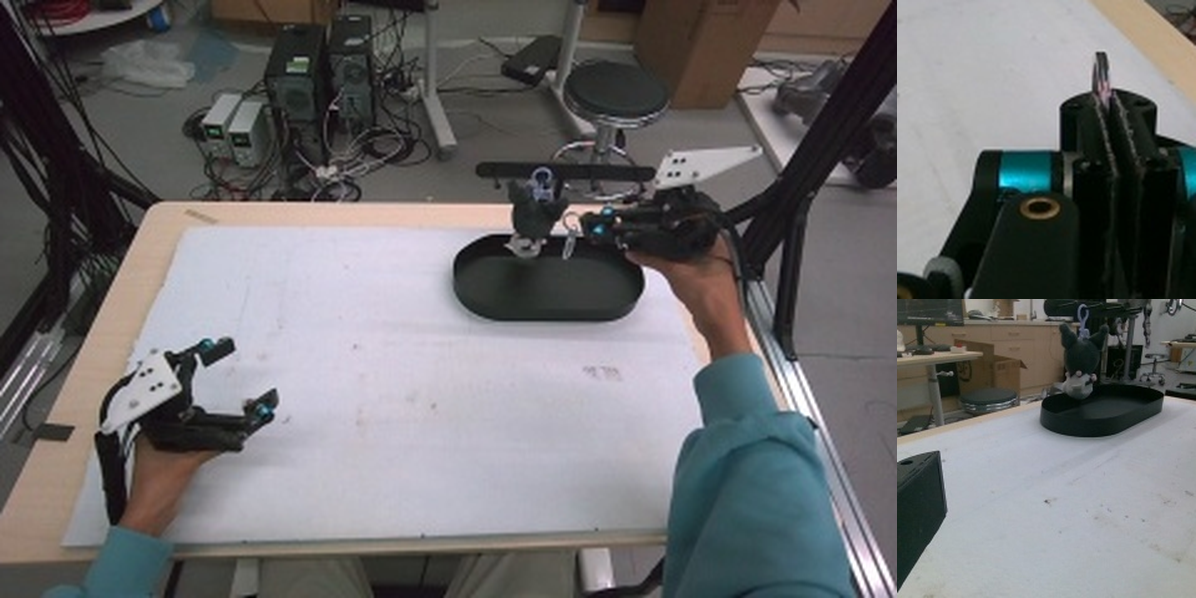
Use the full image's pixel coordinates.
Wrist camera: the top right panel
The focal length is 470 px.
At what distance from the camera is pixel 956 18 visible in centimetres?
50.5

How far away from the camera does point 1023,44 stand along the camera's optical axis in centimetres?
48.5

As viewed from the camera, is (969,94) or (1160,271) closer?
(1160,271)

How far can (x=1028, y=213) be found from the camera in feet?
0.225

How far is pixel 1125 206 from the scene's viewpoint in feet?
0.275

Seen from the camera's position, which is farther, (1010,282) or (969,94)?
(969,94)

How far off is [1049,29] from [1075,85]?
92 mm

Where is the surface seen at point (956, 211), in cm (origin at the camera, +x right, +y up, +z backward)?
(-6.6, -4.5, -35.3)

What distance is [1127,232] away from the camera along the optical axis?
0.276 feet

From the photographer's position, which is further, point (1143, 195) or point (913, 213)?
point (913, 213)

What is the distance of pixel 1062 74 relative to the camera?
45.8 centimetres

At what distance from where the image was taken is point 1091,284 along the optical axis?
85 mm

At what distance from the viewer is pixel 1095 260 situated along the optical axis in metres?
0.084

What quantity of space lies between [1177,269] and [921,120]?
1.153 feet

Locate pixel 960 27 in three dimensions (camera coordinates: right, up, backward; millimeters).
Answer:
(-91, 131, -496)

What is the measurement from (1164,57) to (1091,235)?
1.511ft

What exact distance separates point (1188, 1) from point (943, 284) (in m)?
1.923
